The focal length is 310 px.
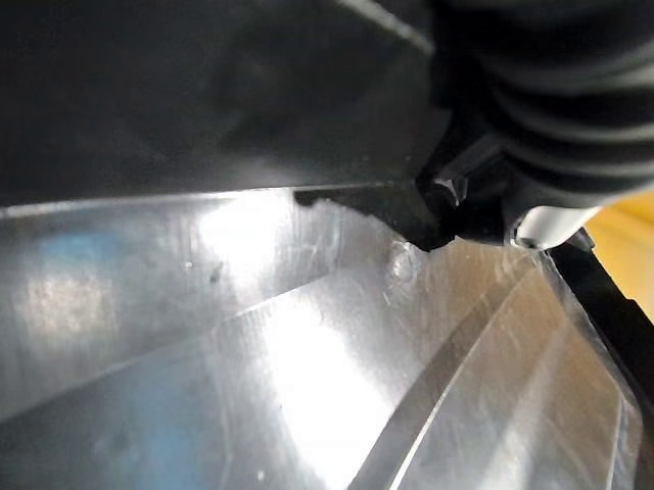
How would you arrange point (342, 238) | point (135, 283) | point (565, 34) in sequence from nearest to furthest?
point (565, 34) → point (135, 283) → point (342, 238)

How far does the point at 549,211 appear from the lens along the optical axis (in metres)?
0.06

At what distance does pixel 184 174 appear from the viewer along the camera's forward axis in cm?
6.1

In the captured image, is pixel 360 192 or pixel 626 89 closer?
pixel 626 89

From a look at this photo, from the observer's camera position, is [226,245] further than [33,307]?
Yes

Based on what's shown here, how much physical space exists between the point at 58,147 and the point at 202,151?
0.02m

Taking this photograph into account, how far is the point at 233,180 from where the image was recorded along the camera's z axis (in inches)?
2.77

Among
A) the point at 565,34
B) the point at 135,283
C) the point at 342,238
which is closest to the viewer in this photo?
the point at 565,34

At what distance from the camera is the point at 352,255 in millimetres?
93

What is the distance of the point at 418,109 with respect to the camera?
0.07m

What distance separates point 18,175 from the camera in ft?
0.13

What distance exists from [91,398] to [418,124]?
0.261 feet

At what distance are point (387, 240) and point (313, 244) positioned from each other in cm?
3.0

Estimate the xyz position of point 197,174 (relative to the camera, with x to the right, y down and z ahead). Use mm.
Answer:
(-29, -16, 64)

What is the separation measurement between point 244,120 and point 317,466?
0.06 m

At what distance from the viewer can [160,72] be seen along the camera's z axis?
0.116 ft

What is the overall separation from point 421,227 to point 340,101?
0.05 metres

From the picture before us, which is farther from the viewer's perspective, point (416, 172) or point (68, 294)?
point (416, 172)

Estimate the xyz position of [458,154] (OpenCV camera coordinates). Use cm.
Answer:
(3.0, -2.4, 7.6)

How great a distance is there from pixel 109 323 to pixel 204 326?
18 millimetres

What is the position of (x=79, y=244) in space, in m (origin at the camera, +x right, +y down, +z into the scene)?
(-0.046, -0.002, 0.056)

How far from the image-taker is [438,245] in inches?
4.03

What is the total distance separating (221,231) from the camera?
70mm
